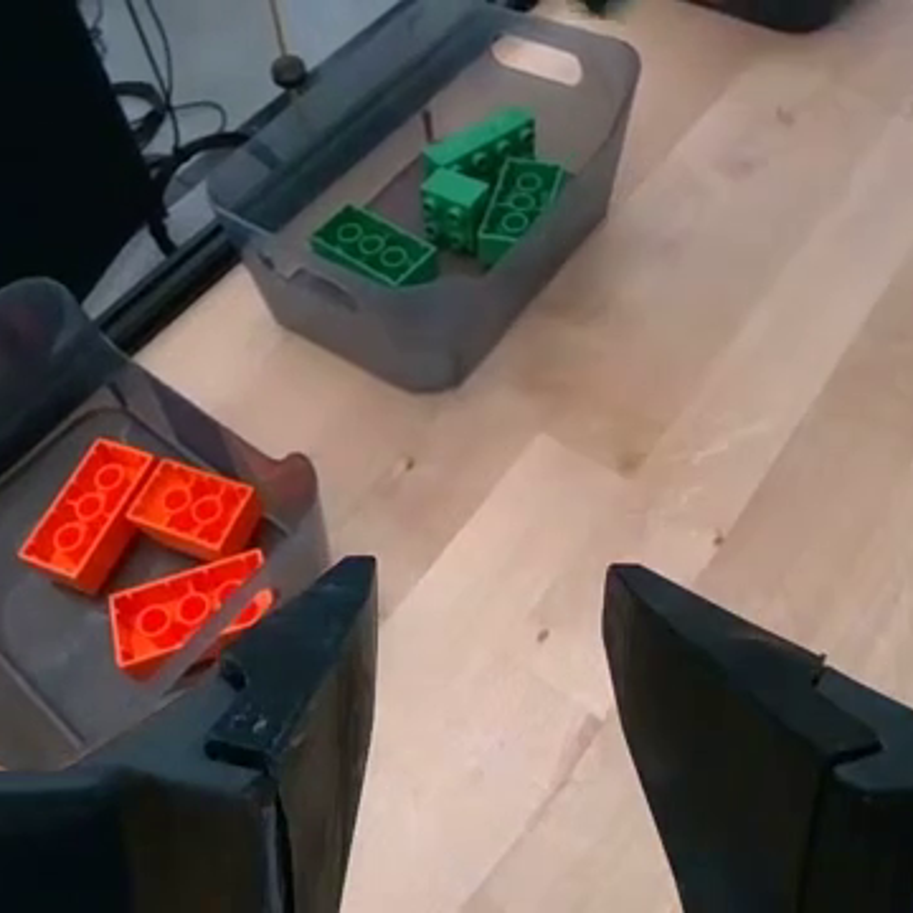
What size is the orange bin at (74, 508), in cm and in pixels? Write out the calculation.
Physical size: about 6.6 cm
Opposite edges: (57, 578), (135, 448)
Apparent size = sqrt((135 - 57)^2 + (578 - 448)^2) = 152 px
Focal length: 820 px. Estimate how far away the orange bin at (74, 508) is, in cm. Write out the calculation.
Depth = focal length * physical size / apparent size = 820 * 6.6 / 152 = 35.6 cm
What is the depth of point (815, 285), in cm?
40.5
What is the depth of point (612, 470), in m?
0.364
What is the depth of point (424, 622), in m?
0.337
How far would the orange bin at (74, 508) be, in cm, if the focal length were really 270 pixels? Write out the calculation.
Depth = focal length * physical size / apparent size = 270 * 6.6 / 152 = 11.7 cm
